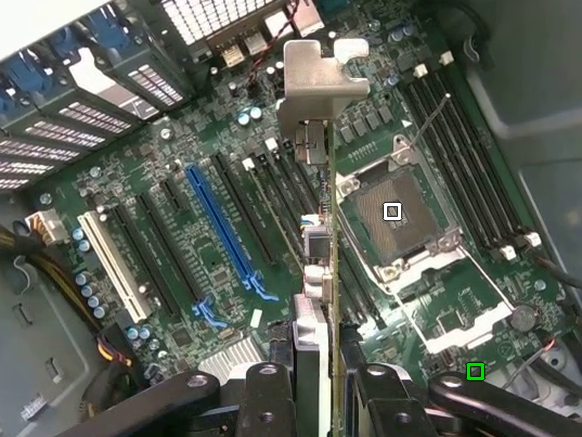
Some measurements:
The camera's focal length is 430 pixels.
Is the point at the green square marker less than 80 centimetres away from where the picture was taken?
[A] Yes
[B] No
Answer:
[A]
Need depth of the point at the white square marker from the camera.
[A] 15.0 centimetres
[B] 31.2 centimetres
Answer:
[B]
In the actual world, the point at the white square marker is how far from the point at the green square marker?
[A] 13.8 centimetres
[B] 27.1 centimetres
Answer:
[A]
